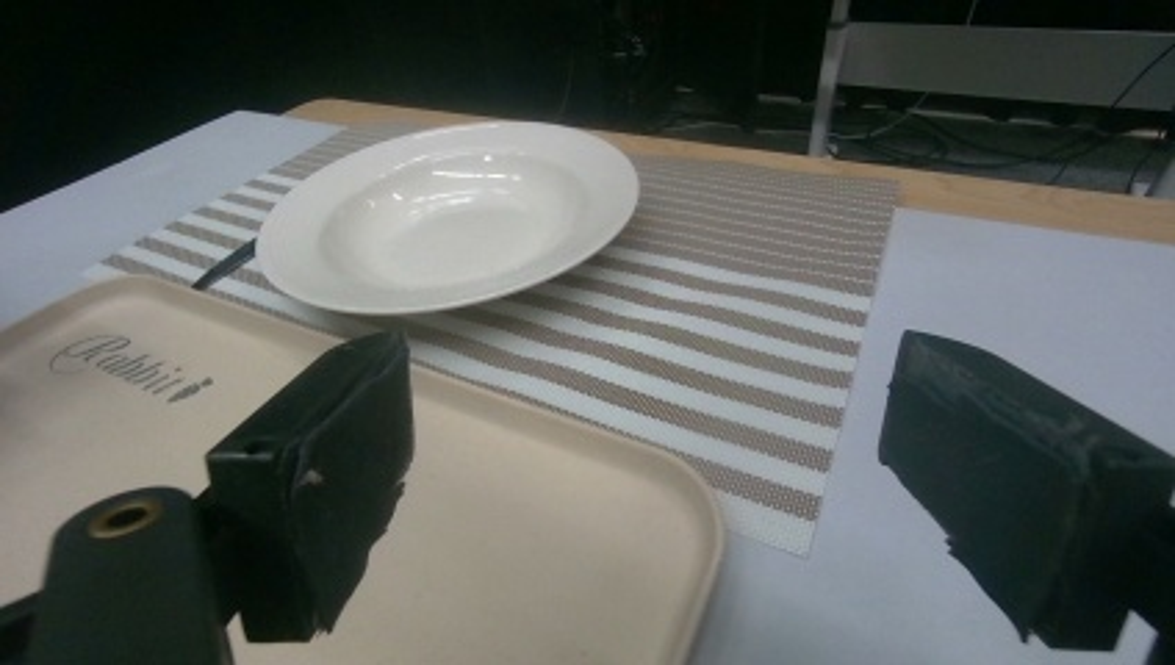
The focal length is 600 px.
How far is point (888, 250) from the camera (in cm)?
32.7
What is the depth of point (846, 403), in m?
0.249
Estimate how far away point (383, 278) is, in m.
0.331
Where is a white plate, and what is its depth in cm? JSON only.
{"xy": [447, 217], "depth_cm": 38.3}
